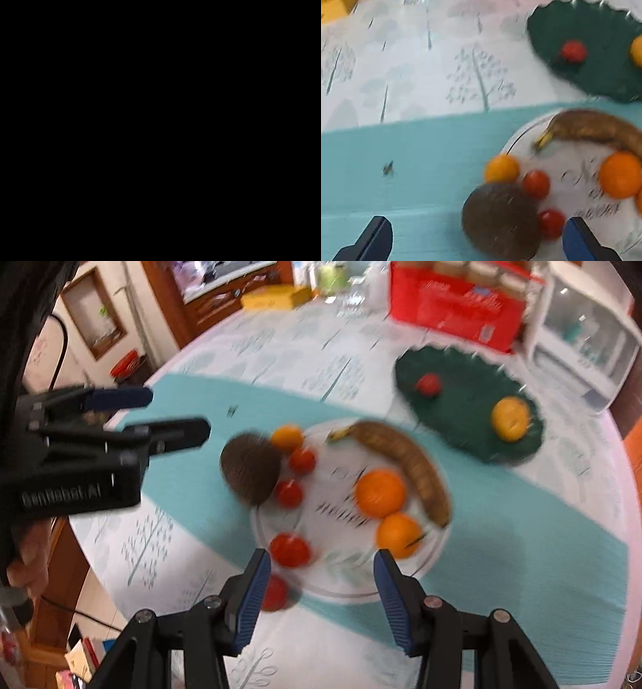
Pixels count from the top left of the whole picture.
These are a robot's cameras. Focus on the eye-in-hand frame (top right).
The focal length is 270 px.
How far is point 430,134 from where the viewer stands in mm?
297

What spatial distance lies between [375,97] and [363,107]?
22 millimetres

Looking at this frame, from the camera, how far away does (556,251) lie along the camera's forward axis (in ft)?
0.715

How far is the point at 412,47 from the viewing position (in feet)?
1.294

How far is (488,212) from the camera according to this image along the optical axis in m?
0.188

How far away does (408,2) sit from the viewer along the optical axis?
0.482m

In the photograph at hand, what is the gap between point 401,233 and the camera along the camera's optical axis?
0.233 m

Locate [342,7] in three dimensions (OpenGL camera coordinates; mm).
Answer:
(-292, 267, -473)

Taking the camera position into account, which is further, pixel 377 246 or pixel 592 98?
pixel 592 98

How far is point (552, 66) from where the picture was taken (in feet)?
1.044

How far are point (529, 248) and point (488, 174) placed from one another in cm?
7.7

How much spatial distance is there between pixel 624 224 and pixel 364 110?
0.331 m

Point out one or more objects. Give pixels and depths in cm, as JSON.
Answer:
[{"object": "small red tomato", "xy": [573, 50], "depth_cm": 32.7}, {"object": "banana", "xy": [603, 135], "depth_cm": 25.7}]

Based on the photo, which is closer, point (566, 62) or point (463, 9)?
point (566, 62)

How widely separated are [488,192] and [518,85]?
17.7cm

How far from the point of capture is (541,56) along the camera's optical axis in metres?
0.332

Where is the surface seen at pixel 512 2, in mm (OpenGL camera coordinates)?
(58, 241, -463)

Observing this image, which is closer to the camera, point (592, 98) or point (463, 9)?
point (592, 98)
